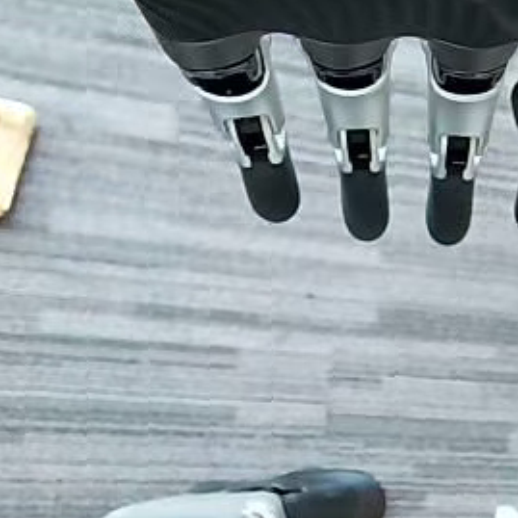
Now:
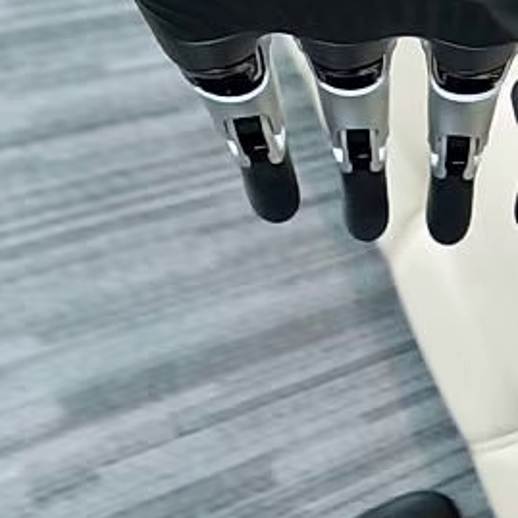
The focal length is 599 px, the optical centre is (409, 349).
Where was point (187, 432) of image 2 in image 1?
[458, 377]
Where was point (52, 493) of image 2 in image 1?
[343, 378]
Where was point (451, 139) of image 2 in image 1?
on the gripper
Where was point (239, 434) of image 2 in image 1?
[496, 398]
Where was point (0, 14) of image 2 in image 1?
out of view
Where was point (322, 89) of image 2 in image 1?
on the gripper
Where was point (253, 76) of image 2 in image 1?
on the gripper
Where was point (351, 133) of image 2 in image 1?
on the gripper
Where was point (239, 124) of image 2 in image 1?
on the gripper
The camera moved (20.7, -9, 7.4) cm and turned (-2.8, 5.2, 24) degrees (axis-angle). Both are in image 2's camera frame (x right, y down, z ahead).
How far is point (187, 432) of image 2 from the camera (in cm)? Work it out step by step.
Same point in image 1: (458, 377)
Lens distortion: small
Corrected for the turn = (458, 377) rotated by (2.8, -5.2, -24) degrees = (406, 337)
Parallax in x = 406 - 187 = 219 px
Pixels from centre = 406 - 409 = -3 px
Depth = (focal length × move right - pixels from centre × move ahead) / parallax = (599 × 20.7 - (-3) × 7.4) / 219 = (12399.3 - (-22.2)) / 219 = 12421.5 / 219 = 56.7 cm
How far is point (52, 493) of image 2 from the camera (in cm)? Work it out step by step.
Same point in image 1: (343, 378)
Lens distortion: small
Corrected for the turn = (343, 378) rotated by (2.8, -5.2, -24) degrees = (301, 386)
Parallax in x = 301 - 52 = 249 px
Pixels from centre = 301 - 409 = -108 px
Depth = (focal length × move right - pixels from centre × move ahead) / parallax = (599 × 20.7 - (-108) × 7.4) / 249 = (12399.3 - (-799.2)) / 249 = 13198.5 / 249 = 53.0 cm
